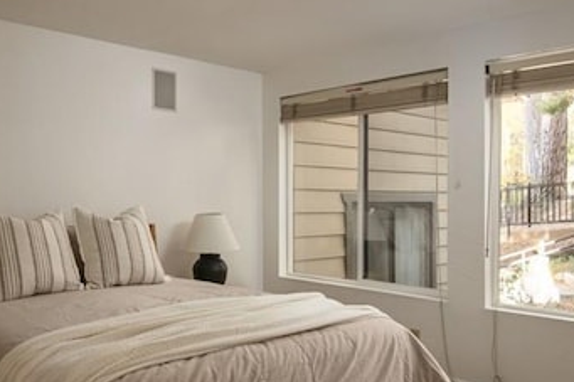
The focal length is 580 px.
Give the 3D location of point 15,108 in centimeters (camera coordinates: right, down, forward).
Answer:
(-169, -51, 349)

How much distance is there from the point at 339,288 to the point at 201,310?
217 cm

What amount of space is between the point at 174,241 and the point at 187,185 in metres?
0.44

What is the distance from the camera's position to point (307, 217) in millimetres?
4918

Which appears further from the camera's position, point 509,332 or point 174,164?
point 174,164

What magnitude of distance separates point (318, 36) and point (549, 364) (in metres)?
2.45

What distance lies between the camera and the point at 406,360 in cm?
248

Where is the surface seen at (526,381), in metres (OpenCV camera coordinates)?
(1.37, 1.11, 3.49)

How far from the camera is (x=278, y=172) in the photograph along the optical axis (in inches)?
194

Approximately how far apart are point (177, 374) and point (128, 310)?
0.94m

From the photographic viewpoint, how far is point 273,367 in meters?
1.97

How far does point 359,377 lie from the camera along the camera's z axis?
2.25 meters

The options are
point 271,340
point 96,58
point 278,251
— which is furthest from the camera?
point 278,251

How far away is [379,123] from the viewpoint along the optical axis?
176 inches

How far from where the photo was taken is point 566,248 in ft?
11.7

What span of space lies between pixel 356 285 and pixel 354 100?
139cm

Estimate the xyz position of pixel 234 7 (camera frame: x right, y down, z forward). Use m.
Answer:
(-0.30, -1.04, 3.32)

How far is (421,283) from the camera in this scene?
4.17m

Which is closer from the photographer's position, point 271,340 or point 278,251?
point 271,340

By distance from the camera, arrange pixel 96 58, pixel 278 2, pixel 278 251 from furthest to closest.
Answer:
pixel 278 251 > pixel 96 58 > pixel 278 2

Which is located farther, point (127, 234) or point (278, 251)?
point (278, 251)

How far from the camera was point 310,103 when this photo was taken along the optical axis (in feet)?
15.5

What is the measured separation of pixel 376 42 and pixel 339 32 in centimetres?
38
